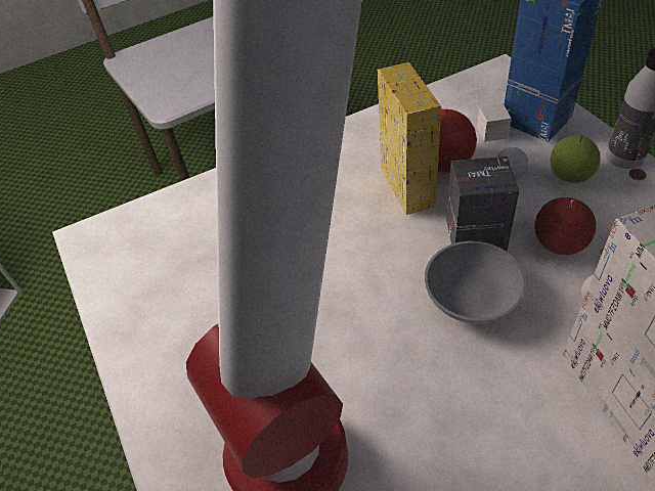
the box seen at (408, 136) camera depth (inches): 25.9
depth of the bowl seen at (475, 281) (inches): 26.3
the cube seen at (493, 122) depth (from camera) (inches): 31.8
